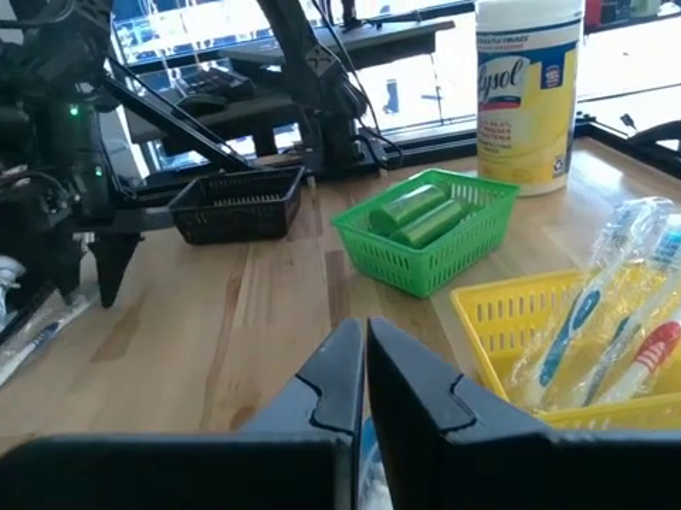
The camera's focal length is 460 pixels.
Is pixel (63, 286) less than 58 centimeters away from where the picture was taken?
yes
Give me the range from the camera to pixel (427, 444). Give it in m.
0.064 meters
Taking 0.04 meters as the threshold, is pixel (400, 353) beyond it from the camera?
yes
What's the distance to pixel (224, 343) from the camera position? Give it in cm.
38.5 centimeters
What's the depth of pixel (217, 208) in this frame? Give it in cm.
52.7 centimeters
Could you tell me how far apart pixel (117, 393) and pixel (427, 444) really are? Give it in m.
0.348 meters
